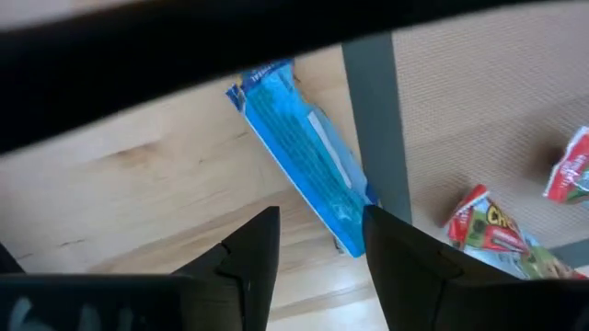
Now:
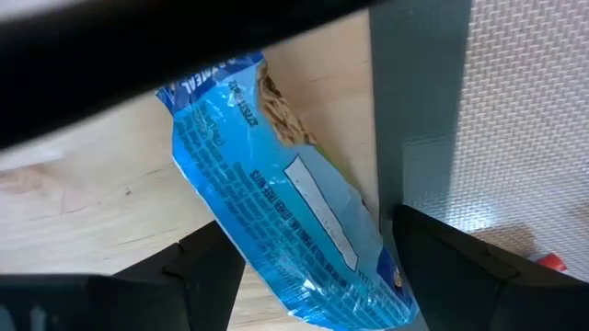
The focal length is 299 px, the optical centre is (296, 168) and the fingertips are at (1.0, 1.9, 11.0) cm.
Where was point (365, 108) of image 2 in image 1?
[345, 94]
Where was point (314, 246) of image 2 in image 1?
[327, 166]
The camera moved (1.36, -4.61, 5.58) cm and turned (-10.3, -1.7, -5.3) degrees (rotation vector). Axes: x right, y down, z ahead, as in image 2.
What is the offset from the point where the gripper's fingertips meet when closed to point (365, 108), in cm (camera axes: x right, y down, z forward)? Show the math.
In image 1: (345, 94)
Lens distortion: small
Corrected for the turn = (345, 94) rotated by (10.3, 1.7, 5.3) degrees = (367, 39)
Shift in y = 39 - 108 = -69 px
Pixels from centre = 39 - 168 = -129 px
Depth = (focal length * move down - pixels from centre * move ahead) / shift = (299 * (-4.61) - (-129) * 5.58) / (-69) = (-1378.39 - (-719.82)) / (-69) = -658.57 / (-69) = 9.5 cm
Right of the camera = (x - centre x) * depth / focal length = (365 - 296) * 9.5 / 299 = 2.2 cm
Down from the camera = (y - centre y) * depth / focal length = (108 - 168) * 9.5 / 299 = -1.9 cm
Offset = (right, down, depth) - fingertips = (2.2, -1.9, 9.5) - (1.0, 1.9, 11.0) = (1.2, -3.8, -1.5) cm
Would the fingertips close on that exact spot? no
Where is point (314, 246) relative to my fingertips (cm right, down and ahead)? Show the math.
In image 1: (327, 166)
Lens distortion: small
Corrected for the turn = (327, 166) rotated by (10.3, 1.7, 5.3) degrees = (339, 115)
Shift in y = 115 - 246 = -131 px
Pixels from centre = 115 - 168 = -53 px
Depth = (focal length * move down - pixels from centre * move ahead) / shift = (299 * (-4.61) - (-53) * 5.58) / (-131) = (-1378.39 - (-295.74)) / (-131) = -1082.65 / (-131) = 8.3 cm
Right of the camera = (x - centre x) * depth / focal length = (314 - 296) * 8.3 / 299 = 0.5 cm
Down from the camera = (y - centre y) * depth / focal length = (246 - 168) * 8.3 / 299 = 2.2 cm
Offset = (right, down, depth) - fingertips = (0.5, 2.2, 8.3) - (1.0, 1.9, 11.0) = (-0.5, 0.3, -2.7) cm
Would the fingertips close on that exact spot? maybe
